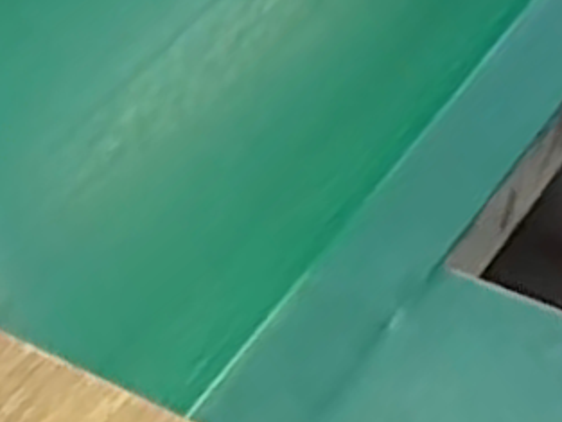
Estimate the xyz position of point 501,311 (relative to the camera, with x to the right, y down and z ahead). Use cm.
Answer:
(10.2, 4.6, 59.4)

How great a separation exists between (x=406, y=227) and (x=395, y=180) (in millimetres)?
32

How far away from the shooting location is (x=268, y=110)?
719 millimetres

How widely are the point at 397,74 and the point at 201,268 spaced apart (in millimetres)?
156

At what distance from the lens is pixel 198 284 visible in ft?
2.12

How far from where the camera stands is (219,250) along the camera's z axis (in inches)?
26.04

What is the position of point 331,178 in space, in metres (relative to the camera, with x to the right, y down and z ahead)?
(0.026, -0.017, 0.674)

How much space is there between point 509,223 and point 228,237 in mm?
150

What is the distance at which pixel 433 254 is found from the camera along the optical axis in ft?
2.04

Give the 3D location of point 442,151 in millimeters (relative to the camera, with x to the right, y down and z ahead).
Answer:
(83, -30, 665)

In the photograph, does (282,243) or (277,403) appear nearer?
(277,403)

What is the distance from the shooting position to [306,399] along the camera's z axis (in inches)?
22.80

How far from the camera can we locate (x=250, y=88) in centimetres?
73.4

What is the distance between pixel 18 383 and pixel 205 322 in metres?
0.10

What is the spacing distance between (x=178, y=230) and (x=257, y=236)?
0.150ft

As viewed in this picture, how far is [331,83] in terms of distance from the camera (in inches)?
28.44

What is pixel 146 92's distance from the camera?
2.499 feet

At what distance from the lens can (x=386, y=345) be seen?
0.59m

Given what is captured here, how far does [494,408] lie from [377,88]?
0.22m
